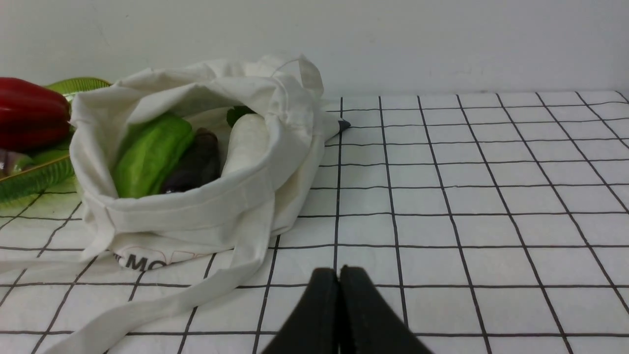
- How far back from the lens is pixel column 204, row 221 (cm)?
- It's about 32.3 centimetres away.
- How far back from the lens is the bag at pixel column 196, row 217 (cm)?
- It's about 31.8 centimetres away.
- How far back from the lens is pixel column 506, row 186 (cm)?
- It's about 40.8 centimetres away.
- How far back from the lens is pixel column 409, row 143 (cm)?
- It's about 48.0 centimetres away.
- How far back from the lens is pixel column 325, row 248 (cm)?
- It's about 35.7 centimetres away.
